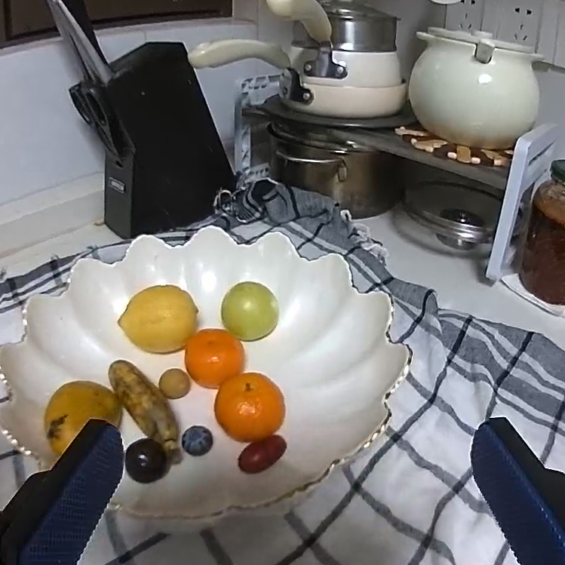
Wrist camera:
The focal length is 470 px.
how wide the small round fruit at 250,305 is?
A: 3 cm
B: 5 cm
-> B
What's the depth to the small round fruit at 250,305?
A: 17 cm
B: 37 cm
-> B
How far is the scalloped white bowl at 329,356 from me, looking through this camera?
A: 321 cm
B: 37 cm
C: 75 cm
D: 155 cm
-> B
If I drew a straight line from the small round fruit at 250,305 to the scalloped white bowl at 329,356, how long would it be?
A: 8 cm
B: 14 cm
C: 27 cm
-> A
